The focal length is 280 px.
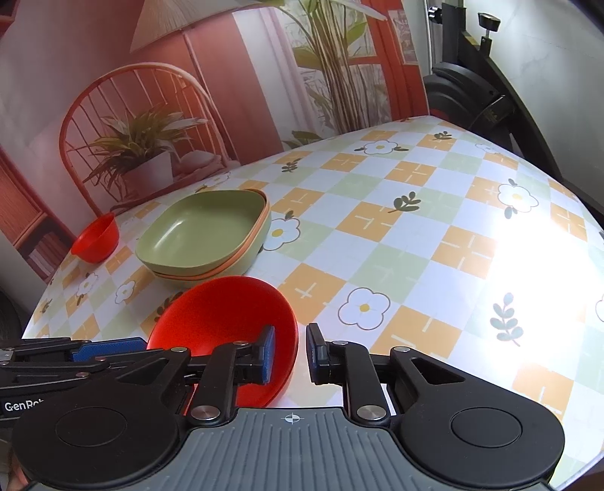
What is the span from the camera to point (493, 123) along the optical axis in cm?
46.5

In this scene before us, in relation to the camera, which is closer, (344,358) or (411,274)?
(344,358)

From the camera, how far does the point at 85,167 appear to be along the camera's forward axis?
55.6 cm

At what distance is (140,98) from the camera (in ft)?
1.62

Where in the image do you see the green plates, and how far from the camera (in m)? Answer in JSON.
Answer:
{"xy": [204, 230], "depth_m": 0.381}

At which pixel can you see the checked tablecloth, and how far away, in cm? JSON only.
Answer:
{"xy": [435, 234], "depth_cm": 26.1}

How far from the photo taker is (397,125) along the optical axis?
1.575 ft

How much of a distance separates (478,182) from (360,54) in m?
0.45

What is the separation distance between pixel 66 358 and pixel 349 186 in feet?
1.21

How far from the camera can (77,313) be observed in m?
0.37

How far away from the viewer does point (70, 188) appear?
57.6 cm

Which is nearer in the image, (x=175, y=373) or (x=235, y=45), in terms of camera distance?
(x=175, y=373)

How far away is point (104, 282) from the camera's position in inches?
15.90

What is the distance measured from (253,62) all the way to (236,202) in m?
0.39

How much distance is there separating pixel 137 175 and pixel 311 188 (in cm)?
50.0

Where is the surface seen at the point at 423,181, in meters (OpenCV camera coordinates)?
(0.175, -0.108, 0.326)

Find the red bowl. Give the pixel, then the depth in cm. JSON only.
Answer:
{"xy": [226, 310], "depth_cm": 19.9}

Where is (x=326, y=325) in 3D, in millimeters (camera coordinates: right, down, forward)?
(32, 52, 232)

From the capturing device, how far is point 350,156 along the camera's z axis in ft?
1.41

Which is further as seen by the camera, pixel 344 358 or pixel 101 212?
pixel 101 212
